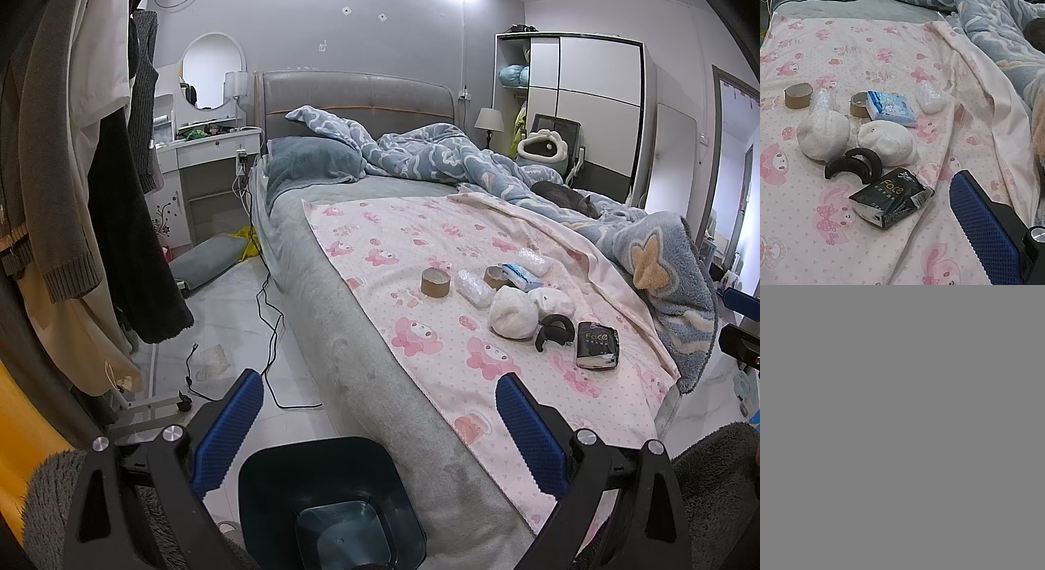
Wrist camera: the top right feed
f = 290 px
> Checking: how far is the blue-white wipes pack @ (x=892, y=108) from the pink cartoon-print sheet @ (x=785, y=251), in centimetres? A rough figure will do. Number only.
26
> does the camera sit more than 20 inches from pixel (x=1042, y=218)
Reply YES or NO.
NO
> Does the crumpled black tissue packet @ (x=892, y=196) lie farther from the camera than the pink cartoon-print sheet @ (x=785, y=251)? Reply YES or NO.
YES
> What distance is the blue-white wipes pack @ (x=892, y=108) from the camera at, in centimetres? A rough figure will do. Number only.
43
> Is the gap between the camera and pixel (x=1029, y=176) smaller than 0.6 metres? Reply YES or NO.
YES
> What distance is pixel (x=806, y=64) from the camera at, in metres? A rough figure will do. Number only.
0.55
